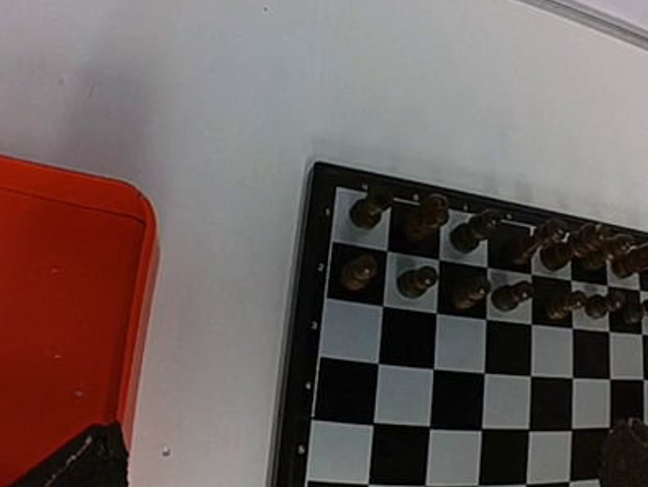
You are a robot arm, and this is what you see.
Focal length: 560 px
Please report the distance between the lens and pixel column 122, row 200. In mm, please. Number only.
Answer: 268
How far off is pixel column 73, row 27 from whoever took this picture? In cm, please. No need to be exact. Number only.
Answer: 32
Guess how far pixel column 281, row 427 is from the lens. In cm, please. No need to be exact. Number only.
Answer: 27
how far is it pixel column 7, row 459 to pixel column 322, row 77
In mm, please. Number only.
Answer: 295
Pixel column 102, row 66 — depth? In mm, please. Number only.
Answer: 318
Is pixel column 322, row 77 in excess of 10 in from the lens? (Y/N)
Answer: Y.
